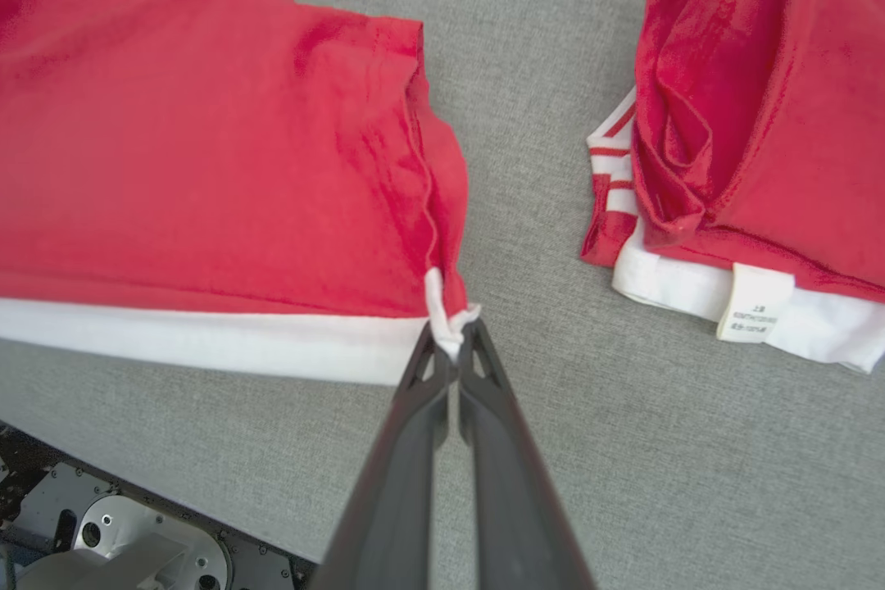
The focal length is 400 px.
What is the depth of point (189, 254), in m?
0.183
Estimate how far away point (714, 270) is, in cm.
16.2
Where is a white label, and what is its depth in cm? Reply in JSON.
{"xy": [753, 304], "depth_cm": 16.0}
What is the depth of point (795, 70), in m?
0.128
